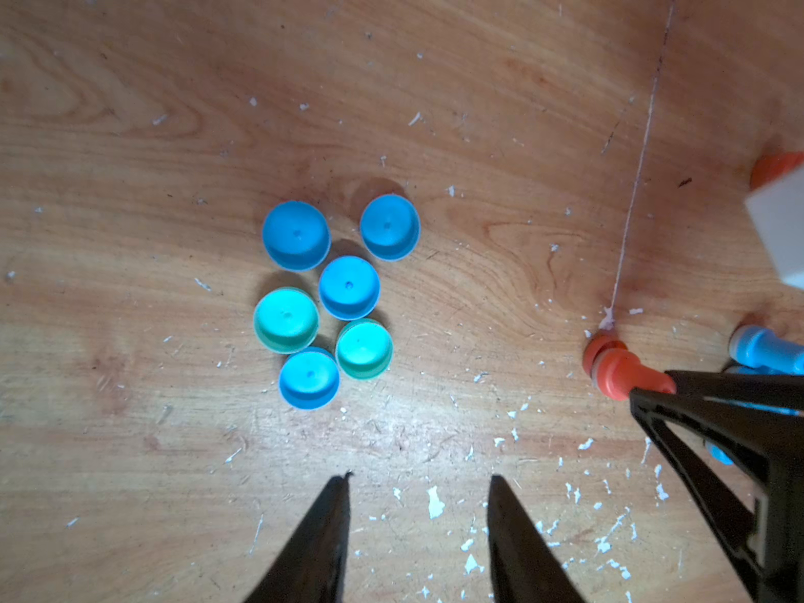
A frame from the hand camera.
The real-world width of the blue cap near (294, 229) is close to 27 millimeters.
